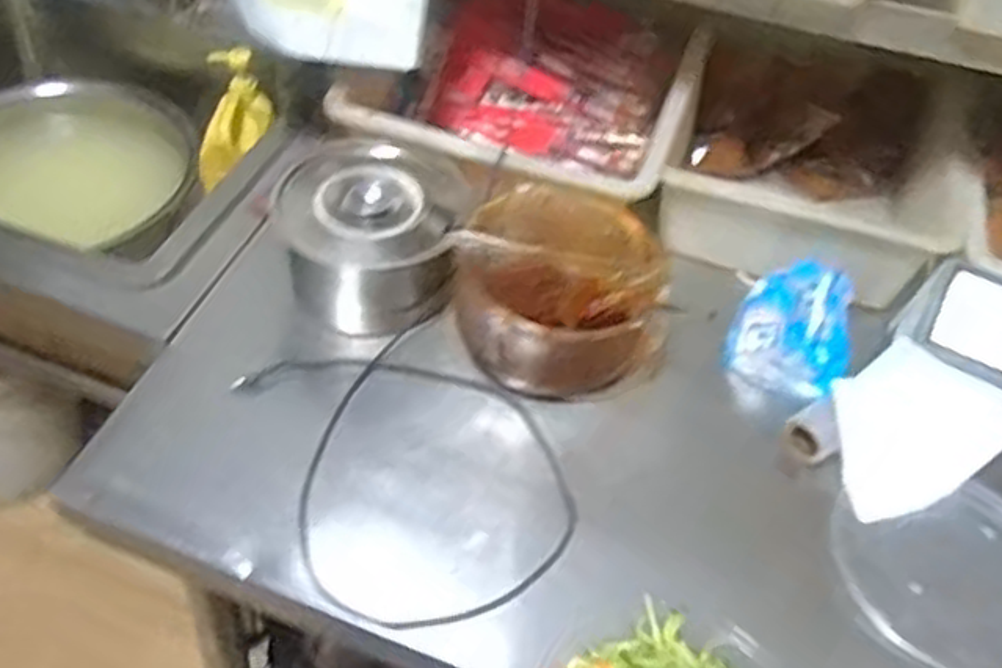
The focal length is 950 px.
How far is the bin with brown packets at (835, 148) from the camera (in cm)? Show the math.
Opposite edges: (668, 162), (967, 222)
Physical size ≈ 31.9 cm
Apparent size = sqrt((967 - 668)^2 + (222 - 162)^2) = 305 px
Distance from the camera = focal length * physical size / apparent size = 950 * 31.9 / 305 = 99.4 cm
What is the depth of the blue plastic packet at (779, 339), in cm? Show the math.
Opposite edges: (801, 259), (801, 402)
Physical size ≈ 12.8 cm
Apparent size = 402 - 259 = 143 px
Distance from the camera = focal length * physical size / apparent size = 950 * 12.8 / 143 = 85.0 cm
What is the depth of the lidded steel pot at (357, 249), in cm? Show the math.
Opposite edges: (268, 206), (472, 206)
Physical size ≈ 18.8 cm
Apparent size = 472 - 268 = 204 px
Distance from the camera = focal length * physical size / apparent size = 950 * 18.8 / 204 = 87.5 cm
